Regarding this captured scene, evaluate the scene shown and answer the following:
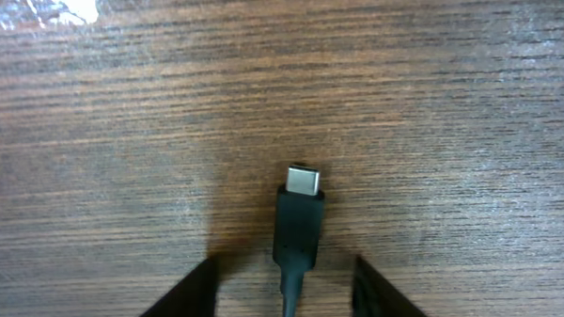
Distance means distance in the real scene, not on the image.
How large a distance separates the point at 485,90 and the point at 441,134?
0.013 meters

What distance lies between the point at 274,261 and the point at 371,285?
0.031 meters

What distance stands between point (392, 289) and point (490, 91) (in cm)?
5.2

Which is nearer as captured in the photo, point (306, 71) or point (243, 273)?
point (306, 71)

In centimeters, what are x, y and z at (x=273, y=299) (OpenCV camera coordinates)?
(-0.3, 4.7, 10.1)

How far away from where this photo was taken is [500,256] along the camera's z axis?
0.091 metres

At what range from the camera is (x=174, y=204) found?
0.085 metres

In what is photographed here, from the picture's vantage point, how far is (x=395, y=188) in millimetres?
81

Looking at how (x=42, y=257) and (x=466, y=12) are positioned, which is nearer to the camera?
(x=466, y=12)

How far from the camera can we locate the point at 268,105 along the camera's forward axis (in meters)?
0.072

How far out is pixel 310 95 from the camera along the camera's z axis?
7.1 centimetres

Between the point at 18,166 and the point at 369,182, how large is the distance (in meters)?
0.093

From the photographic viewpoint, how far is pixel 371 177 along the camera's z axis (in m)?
0.080

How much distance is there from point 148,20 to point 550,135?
0.322 ft

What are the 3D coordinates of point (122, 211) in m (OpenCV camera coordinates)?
(-0.045, 0.015, 0.087)

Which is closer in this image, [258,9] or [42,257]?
[258,9]

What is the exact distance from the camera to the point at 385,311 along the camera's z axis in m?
0.064

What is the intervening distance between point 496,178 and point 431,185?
0.017m

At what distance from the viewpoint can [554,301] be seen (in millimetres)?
99

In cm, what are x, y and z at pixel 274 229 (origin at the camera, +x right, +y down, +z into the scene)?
(-0.2, 2.1, 8.8)

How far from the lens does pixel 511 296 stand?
0.099 meters
